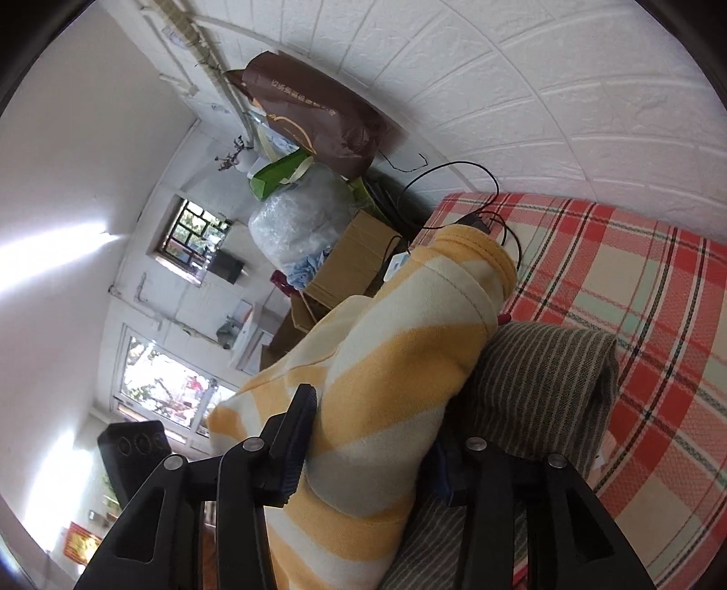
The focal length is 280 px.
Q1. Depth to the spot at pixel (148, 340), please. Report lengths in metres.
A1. 1.797 m

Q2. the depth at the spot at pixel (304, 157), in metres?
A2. 0.816 m

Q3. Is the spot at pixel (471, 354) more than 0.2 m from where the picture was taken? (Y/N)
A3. N

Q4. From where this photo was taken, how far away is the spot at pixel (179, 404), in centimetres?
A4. 213.6 cm

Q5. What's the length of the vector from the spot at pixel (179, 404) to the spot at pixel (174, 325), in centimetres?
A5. 85.6 cm

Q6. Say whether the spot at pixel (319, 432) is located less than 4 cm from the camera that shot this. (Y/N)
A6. N

